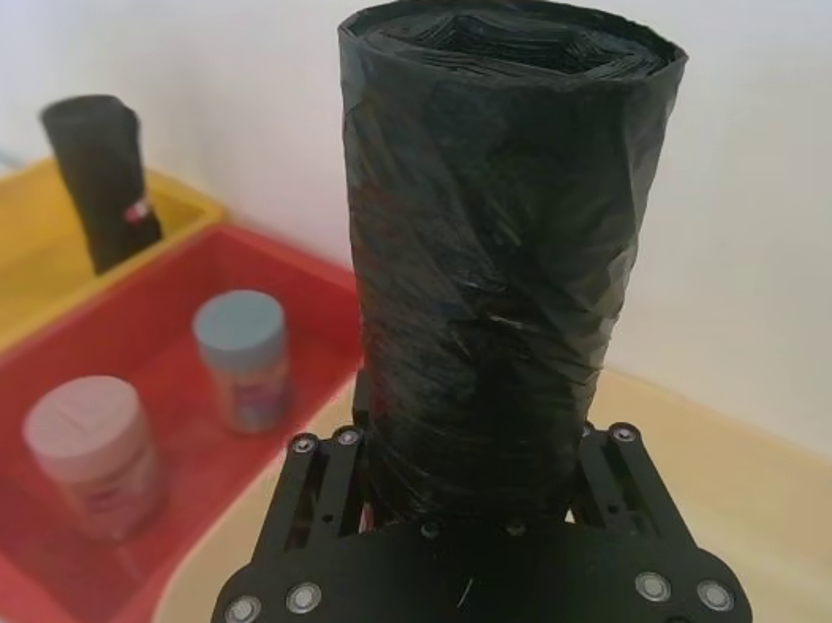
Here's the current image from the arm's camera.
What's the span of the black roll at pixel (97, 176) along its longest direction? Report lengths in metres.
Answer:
Roughly 0.105 metres
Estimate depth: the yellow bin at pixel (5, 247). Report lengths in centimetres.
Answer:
Roughly 49.1 centimetres
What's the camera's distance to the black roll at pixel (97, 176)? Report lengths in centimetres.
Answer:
Roughly 38.4 centimetres
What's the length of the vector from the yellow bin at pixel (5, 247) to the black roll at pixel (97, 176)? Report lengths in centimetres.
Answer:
Roughly 17.6 centimetres
